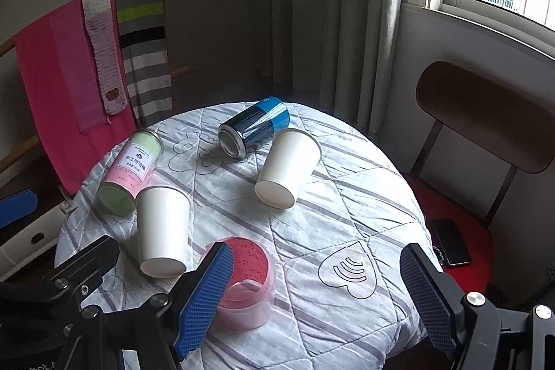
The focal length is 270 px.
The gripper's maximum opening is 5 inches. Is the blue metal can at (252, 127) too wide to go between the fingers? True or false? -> False.
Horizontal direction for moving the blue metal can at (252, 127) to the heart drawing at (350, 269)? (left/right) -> Right.
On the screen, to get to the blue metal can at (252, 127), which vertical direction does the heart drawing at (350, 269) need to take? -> Up.
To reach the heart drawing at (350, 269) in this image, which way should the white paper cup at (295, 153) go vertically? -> Down.
